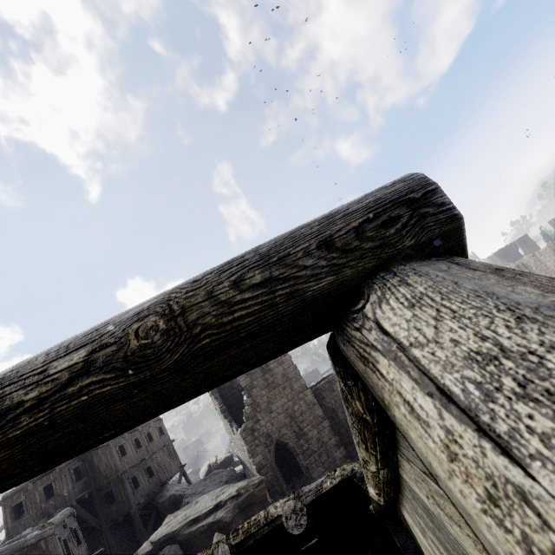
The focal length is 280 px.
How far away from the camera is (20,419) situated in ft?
3.16

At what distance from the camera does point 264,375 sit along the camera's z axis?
68.7 feet

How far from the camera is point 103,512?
2138 centimetres

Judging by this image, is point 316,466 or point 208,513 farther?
point 316,466

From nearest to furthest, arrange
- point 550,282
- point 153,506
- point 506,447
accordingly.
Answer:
point 506,447, point 550,282, point 153,506

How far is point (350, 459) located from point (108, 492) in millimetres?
22648

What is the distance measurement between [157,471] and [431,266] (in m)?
33.4

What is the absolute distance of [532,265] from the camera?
34719 millimetres

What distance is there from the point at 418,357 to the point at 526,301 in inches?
8.7

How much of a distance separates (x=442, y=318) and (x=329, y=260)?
41cm

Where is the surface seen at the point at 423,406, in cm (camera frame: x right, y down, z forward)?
(28, 25, 54)

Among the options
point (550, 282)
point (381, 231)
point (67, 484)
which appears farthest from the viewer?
point (67, 484)

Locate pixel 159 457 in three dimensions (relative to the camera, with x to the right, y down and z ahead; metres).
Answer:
(-11.72, 17.94, 27.67)

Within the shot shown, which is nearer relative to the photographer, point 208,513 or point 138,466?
point 208,513

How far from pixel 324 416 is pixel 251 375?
6.25 meters

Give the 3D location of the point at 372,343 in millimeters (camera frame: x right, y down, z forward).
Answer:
(257, 179, 750)

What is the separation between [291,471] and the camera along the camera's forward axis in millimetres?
23297

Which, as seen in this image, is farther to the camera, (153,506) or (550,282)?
(153,506)

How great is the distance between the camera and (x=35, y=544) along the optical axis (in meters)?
12.7

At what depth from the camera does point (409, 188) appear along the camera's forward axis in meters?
0.98

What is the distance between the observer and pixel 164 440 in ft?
98.2

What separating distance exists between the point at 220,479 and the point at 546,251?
42.9 metres

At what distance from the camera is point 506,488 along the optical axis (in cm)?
37
